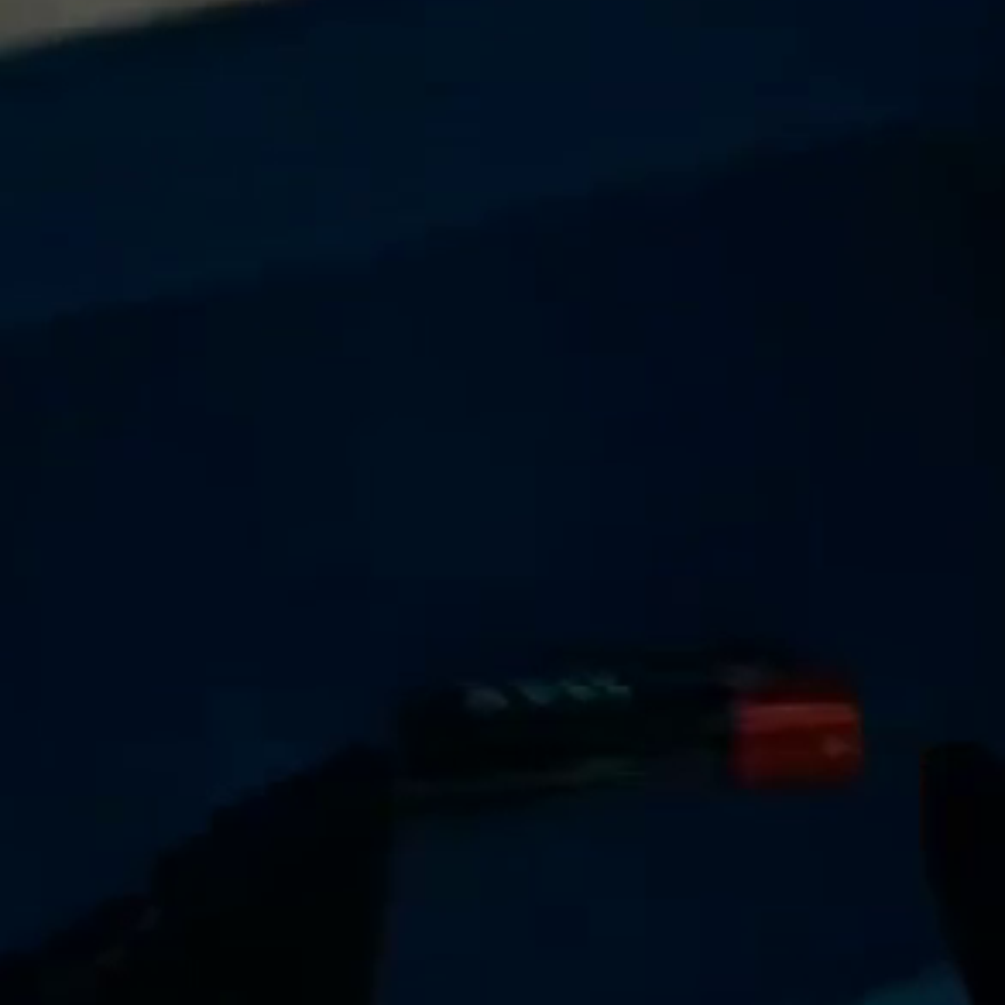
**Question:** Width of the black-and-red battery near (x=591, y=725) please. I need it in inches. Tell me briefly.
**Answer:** The black-and-red battery near (x=591, y=725) is approximately 0.6 inches in width.

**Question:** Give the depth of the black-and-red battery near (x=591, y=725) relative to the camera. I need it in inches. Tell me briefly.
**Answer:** The black-and-red battery near (x=591, y=725) appears at a camera distance of 5.2 inches.

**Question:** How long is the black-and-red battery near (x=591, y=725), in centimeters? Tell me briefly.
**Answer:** In real life, the black-and-red battery near (x=591, y=725) is about 5.5 centimeters long.

